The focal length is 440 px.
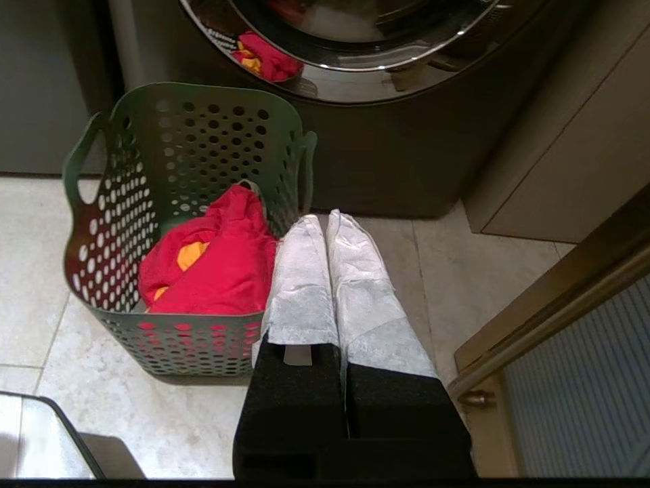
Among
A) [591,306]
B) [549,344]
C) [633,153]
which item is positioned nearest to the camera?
[591,306]

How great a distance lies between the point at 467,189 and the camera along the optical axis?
1079 mm

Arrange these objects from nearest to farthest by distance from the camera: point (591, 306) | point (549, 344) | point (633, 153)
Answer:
1. point (591, 306)
2. point (549, 344)
3. point (633, 153)

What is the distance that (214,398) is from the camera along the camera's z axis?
0.729 m

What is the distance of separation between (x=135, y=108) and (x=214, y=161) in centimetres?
18.0

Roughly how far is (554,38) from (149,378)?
850 mm

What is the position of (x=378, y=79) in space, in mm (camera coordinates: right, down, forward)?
(85, -265, 708)

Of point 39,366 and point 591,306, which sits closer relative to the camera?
point 591,306

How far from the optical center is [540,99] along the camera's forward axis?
0.813 m

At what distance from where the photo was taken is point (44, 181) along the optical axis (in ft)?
2.992

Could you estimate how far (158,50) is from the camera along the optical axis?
678 mm

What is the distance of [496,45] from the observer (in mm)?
672

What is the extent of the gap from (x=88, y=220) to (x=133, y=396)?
13.08 inches

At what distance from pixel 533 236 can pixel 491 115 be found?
0.398m

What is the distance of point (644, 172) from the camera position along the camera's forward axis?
0.891 meters

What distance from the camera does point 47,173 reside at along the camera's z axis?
2.952 ft

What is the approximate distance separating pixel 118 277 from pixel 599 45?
82.7cm

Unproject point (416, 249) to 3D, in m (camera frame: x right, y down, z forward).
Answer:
(0.205, 0.010, 1.007)

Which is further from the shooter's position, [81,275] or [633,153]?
[633,153]

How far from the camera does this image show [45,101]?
75.6 centimetres

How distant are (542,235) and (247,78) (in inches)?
30.68

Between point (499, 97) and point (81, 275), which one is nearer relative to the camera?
point (81, 275)

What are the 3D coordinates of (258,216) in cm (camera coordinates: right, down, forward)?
(-11.4, -4.8, 73.8)
